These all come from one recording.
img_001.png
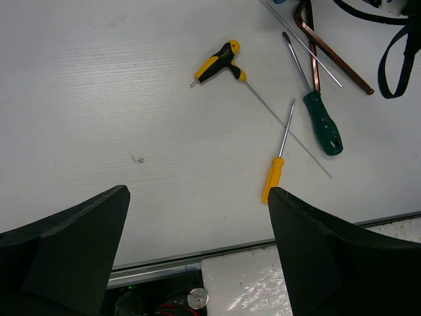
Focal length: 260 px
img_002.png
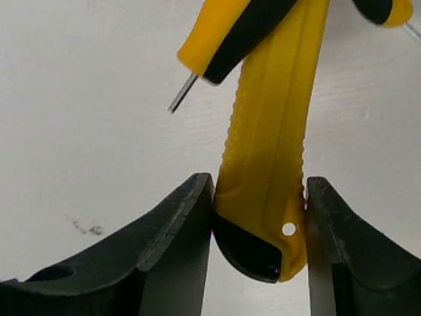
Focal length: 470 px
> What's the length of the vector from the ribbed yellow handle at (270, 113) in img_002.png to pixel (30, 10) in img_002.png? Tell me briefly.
They're about 13.0 cm apart.
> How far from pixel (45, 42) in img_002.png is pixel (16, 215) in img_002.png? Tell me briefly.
I'd say 10.9 cm.
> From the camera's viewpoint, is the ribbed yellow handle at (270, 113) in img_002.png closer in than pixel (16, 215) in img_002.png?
Yes.
